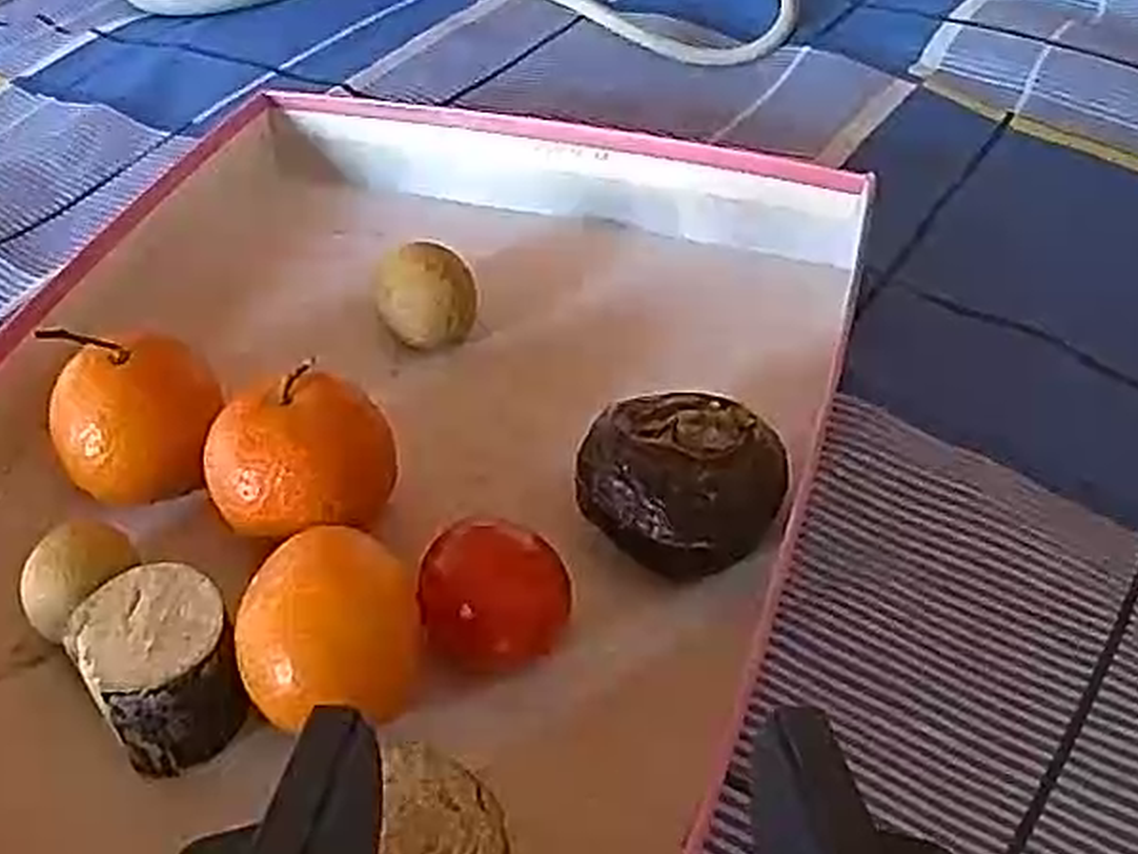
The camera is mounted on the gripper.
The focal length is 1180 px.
Q1. What is the distance between the camera and the dark round fruit at <679, 473>? No need to be exact. Reply in plain English.
A1. Estimated at 23 cm.

Q2. What's the minimum gripper opening that fits around the dark round fruit at <679, 473>? No need to be exact. Reply in plain English.
A2. My estimate is 4 cm.

Q3. is the red tomato at <488, 576> thinner than 6.8 cm across
Return a boolean.
A3. true

